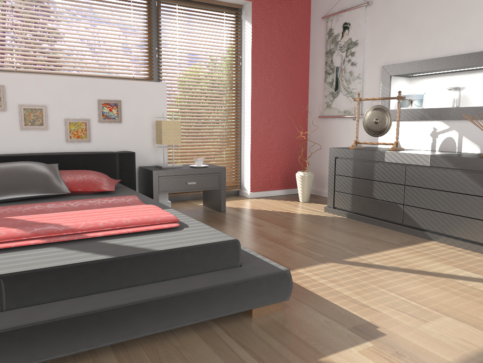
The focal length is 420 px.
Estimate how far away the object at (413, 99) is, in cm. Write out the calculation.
Edge pixels: (401, 102), (423, 102)
Real span ≈ 20.8 cm
Apparent span = 423 − 401 = 22 px
Depth = focal length × real span ÷ apparent span = 420 × 20.8 ÷ 22 = 397.1 cm
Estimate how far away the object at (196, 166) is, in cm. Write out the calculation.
Edge pixels: (189, 166), (208, 165)
Real span ≈ 18.0 cm
Apparent span = √((208 − 189)² + (166 − 165)²) = 19 px
Depth = focal length × real span ÷ apparent span = 420 × 18.0 ÷ 19 = 397.9 cm
